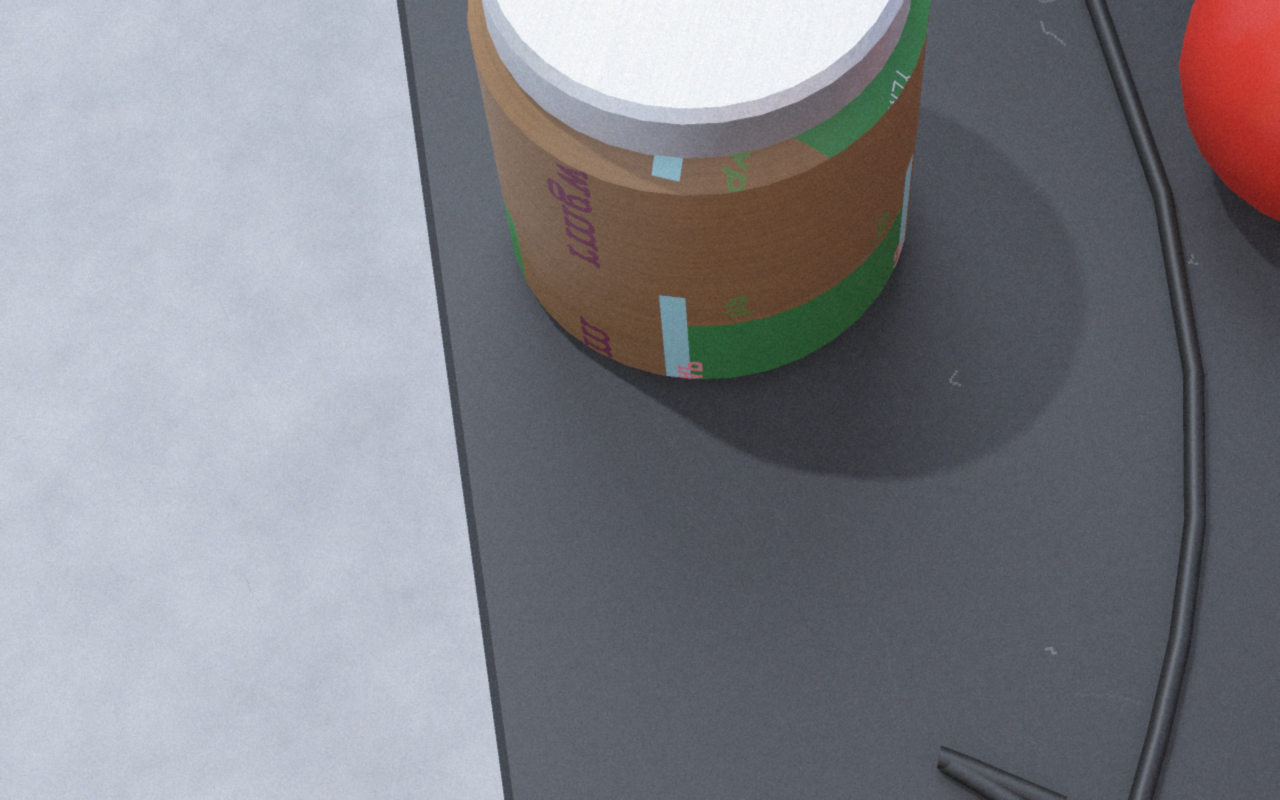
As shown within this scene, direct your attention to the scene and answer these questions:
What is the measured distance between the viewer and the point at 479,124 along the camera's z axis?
0.52 metres

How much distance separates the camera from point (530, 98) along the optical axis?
41.9 cm

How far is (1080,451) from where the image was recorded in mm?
475

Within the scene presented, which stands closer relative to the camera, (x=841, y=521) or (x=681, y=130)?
(x=681, y=130)

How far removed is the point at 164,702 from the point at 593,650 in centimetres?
88.6

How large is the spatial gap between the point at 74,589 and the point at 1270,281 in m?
0.97

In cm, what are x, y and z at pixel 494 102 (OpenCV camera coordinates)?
(-2.7, -5.5, 42.7)

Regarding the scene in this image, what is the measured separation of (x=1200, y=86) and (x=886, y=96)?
84mm

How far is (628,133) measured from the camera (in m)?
0.41

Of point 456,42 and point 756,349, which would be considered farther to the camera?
point 456,42

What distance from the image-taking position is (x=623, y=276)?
1.465 ft

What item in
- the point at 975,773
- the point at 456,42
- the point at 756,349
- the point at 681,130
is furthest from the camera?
the point at 456,42

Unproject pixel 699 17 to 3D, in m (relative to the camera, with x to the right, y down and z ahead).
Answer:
(0.010, -0.067, 0.406)

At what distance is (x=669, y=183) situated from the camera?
41.3cm

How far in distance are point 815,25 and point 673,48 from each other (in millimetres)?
25

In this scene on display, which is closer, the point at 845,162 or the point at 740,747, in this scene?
the point at 845,162

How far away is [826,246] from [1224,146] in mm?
88

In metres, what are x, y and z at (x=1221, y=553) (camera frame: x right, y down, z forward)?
(0.117, 0.031, 0.463)

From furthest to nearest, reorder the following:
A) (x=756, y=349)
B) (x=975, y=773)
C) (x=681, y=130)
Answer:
1. (x=756, y=349)
2. (x=975, y=773)
3. (x=681, y=130)

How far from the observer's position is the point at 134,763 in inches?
50.60

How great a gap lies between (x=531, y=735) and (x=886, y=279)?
0.12 meters

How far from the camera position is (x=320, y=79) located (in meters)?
1.48

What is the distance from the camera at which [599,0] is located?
40.9 centimetres
